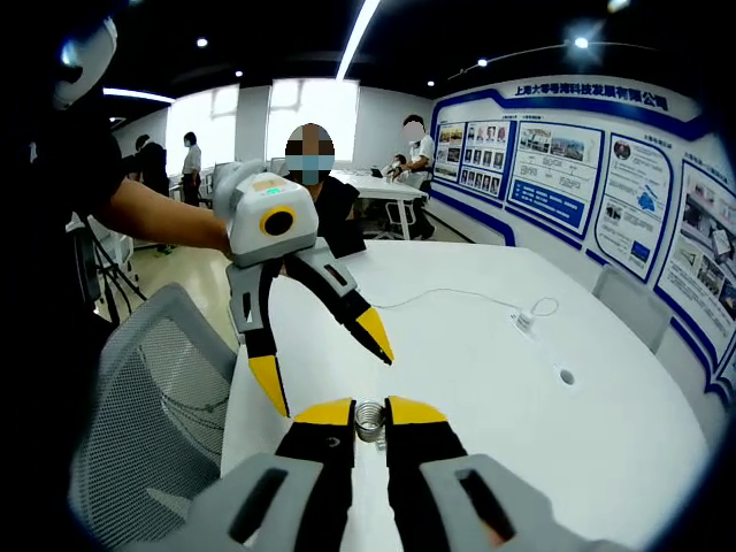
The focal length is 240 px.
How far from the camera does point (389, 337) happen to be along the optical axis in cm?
43.3

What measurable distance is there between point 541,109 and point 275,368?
308.9 cm

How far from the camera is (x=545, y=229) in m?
2.000

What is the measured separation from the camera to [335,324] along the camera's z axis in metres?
0.449

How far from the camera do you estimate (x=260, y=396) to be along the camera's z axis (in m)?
0.293

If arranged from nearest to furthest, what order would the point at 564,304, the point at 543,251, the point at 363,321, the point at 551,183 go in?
the point at 363,321, the point at 564,304, the point at 551,183, the point at 543,251

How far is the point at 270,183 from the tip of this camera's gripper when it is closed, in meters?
0.165

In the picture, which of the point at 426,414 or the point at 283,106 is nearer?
the point at 426,414

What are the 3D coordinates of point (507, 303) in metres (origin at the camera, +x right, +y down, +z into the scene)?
(0.361, 0.050, 0.575)

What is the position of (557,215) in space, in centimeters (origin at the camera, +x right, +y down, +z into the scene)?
(183.4, -68.2, 181.9)

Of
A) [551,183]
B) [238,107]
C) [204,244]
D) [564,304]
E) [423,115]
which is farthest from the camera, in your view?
[423,115]

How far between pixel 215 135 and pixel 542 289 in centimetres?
517.8

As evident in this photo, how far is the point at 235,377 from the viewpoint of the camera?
0.310 meters

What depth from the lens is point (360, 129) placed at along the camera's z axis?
391.5cm

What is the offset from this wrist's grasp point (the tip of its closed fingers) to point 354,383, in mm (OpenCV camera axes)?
(-30, 85, 211)

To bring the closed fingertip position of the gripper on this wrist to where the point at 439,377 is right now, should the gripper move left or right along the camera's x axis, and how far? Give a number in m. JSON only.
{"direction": "right", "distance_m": 0.104}

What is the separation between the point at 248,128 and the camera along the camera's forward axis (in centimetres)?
336.9

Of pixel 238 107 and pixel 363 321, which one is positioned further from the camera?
pixel 238 107

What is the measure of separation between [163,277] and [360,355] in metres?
2.674

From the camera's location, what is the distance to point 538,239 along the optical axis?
2119mm

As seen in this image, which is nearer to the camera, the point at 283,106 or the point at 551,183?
the point at 551,183

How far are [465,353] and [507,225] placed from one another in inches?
109.13

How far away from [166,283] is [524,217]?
392.5 centimetres

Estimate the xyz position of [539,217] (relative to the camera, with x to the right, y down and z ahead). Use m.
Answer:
(1.777, -0.704, 2.054)

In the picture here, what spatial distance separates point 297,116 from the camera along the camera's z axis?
3.544 meters

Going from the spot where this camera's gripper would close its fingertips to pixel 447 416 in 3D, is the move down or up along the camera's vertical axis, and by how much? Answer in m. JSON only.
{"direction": "down", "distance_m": 0.125}

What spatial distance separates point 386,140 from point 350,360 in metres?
4.735
